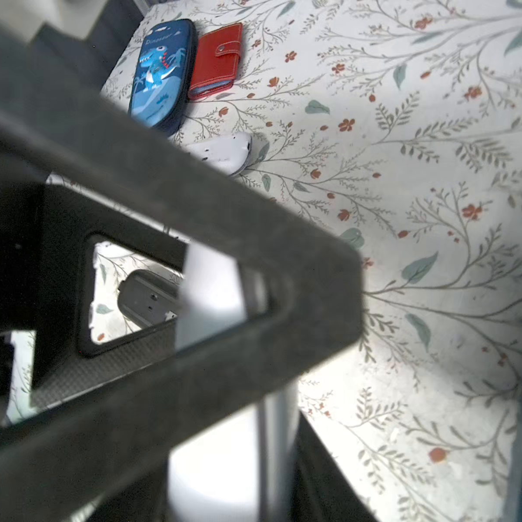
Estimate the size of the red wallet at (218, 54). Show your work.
Real size ≈ 10.6 cm
Edge pixels: (211, 96), (224, 27)
Apparent size = √((224 - 211)² + (96 - 27)²) = 70 px
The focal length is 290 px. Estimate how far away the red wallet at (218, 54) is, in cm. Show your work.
Distance = focal length × real size / apparent size = 290 × 10.6 / 70 = 43.9 cm
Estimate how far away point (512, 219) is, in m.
0.22
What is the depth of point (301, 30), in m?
0.40
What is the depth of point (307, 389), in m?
0.24
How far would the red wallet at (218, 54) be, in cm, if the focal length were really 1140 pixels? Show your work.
Distance = focal length × real size / apparent size = 1140 × 10.6 / 70 = 172.6 cm
